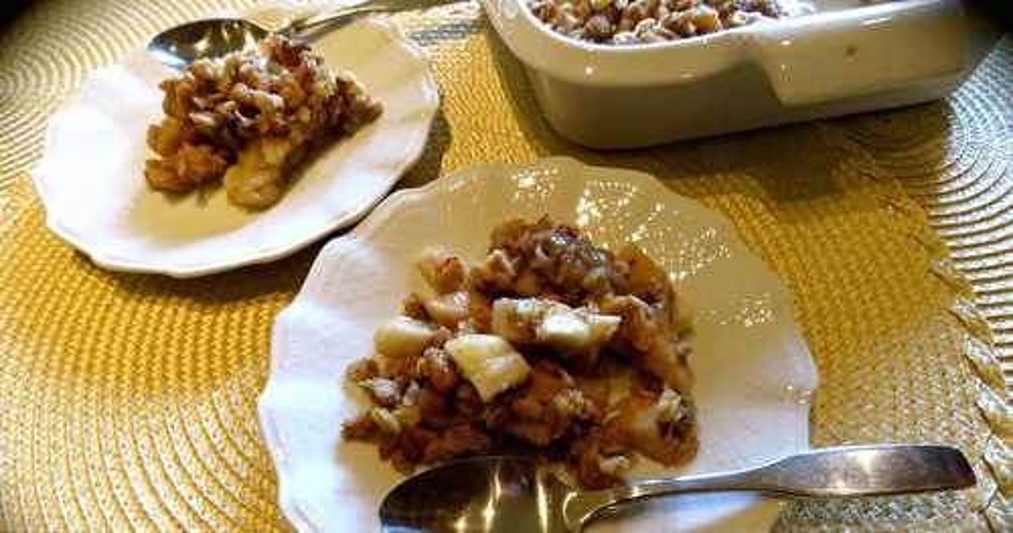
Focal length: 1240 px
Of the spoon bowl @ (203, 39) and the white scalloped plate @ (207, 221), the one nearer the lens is the white scalloped plate.
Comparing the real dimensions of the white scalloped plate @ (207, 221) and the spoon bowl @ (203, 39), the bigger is the white scalloped plate.
